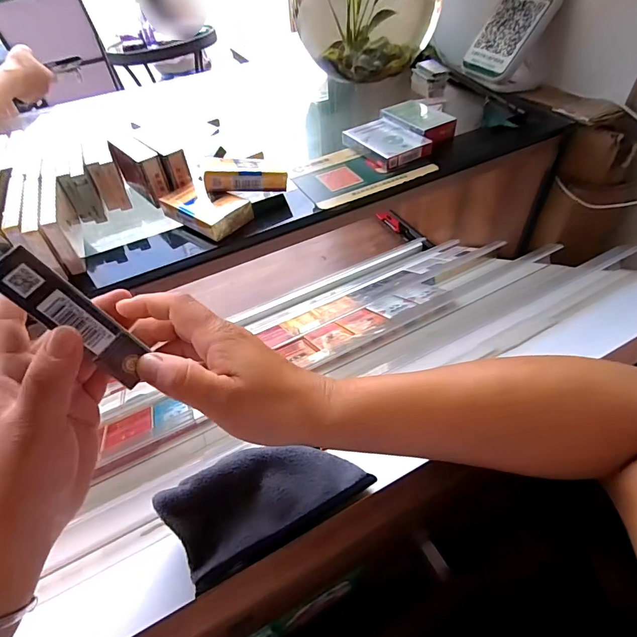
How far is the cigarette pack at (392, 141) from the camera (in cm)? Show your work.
Edges: (342, 133), (432, 146)
Real span ≈ 11.2 cm
Span in pixels = √((432 - 342)² + (146 - 133)²) = 91 px
Focal length ≈ 400 px
Depth = focal length × real span / span in pixels = 400 × 11.2 / 91 = 49.2 cm
